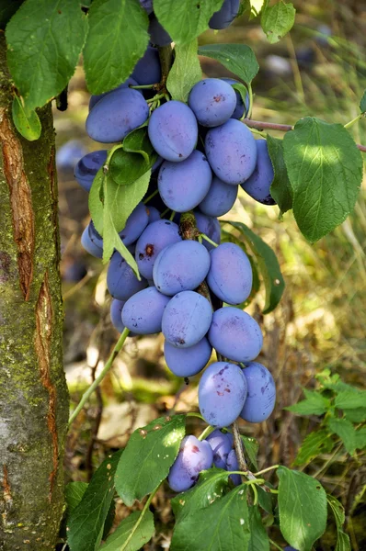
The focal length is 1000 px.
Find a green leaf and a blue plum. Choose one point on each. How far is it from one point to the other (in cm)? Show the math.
Green leaf: at (322, 174), depth ≈ 63.7 cm
Blue plum: at (231, 151), depth ≈ 63.0 cm
Gap across the image ≈ 6.0 cm
Depth gap = 63.7 − 63.0 = 0.7 cm
Straight-line distance = √(gap across the image² + depth gap²) = √(6.0² + 0.7²) = 6.0 cm
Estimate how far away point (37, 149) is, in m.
0.646
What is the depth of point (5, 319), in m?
0.655
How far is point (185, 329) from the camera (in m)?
0.613
